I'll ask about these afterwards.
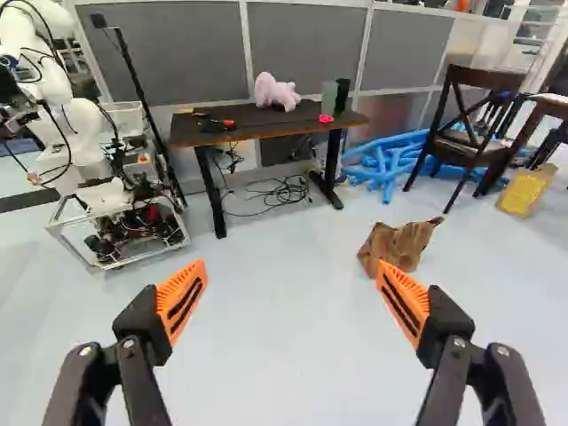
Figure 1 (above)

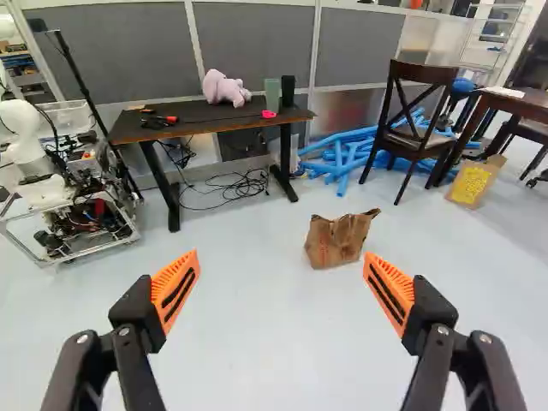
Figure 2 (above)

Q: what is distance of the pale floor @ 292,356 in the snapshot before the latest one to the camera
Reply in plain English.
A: Roughly 869 mm.
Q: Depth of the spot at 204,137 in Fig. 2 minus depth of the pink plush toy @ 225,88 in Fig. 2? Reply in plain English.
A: by 376 mm
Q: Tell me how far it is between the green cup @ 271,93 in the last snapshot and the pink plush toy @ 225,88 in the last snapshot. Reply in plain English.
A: 344 mm
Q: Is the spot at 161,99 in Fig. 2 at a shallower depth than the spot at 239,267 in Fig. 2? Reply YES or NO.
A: NO
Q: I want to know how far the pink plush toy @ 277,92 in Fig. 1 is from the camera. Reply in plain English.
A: Its depth is about 1288 mm.
